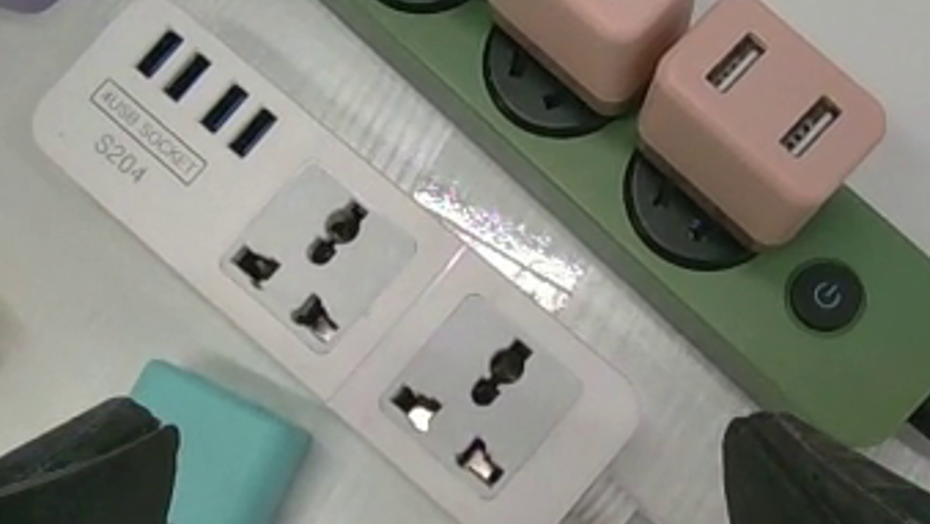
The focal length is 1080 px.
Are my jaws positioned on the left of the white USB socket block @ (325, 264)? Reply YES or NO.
NO
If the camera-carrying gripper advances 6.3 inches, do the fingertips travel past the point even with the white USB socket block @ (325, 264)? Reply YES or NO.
YES
